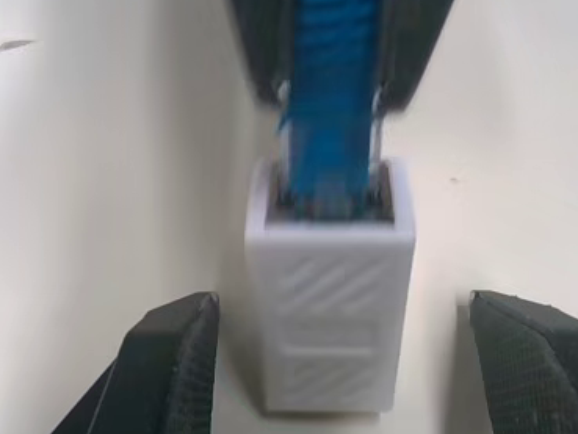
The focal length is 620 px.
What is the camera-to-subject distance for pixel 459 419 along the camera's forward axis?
0.093 meters

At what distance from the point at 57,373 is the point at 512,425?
0.070 m

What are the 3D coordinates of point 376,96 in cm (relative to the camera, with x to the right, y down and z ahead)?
(1.0, -1.3, 7.0)

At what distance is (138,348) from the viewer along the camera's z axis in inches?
3.07

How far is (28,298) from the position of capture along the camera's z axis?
0.104 metres

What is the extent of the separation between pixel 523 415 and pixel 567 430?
0.044ft

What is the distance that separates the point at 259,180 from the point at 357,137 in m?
0.015

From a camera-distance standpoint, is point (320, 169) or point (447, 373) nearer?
point (320, 169)

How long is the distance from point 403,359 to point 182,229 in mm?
45

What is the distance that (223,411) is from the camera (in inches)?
3.69

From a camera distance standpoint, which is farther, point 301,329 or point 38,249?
point 38,249

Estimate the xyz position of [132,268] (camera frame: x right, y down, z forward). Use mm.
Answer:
(-27, 9, 107)

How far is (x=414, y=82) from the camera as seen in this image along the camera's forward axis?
0.069 m

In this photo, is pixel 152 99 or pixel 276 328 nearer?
pixel 276 328

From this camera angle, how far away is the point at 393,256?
75mm

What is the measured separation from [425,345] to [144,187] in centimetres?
5.8

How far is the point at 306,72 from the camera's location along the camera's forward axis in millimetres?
68

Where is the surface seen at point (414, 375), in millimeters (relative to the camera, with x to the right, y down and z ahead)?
(20, 25, 97)

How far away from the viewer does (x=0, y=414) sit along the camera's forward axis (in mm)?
94

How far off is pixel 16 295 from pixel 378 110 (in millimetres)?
70

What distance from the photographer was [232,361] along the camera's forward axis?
0.322 ft
